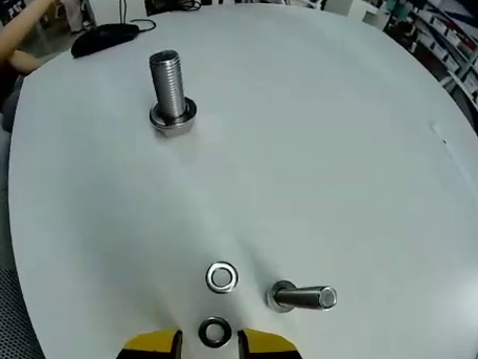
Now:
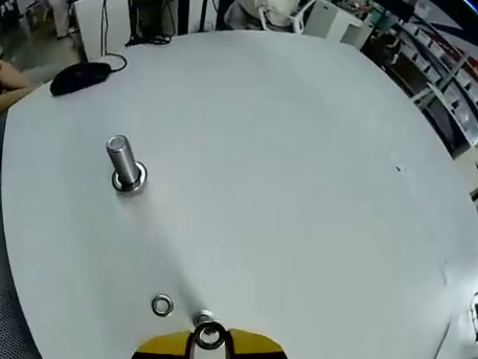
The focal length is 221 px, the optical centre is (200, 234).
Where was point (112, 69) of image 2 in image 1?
[140, 29]
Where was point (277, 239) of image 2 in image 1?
[354, 193]
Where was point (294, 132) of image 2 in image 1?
[346, 89]
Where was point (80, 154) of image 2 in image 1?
[106, 101]
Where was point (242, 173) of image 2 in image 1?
[304, 119]
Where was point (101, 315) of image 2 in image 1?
[129, 293]
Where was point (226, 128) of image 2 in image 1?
[277, 77]
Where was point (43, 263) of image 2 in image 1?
[52, 225]
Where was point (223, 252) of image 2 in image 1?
[297, 205]
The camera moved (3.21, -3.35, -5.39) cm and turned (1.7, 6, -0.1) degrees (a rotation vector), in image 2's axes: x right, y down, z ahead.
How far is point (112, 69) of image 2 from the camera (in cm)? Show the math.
In image 1: (140, 29)
Lens distortion: too large to triangulate
Estimated depth ≈ 28.6 cm
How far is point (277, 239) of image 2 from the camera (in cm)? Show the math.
In image 1: (354, 193)
Lens distortion: too large to triangulate
Estimated depth ≈ 21.5 cm
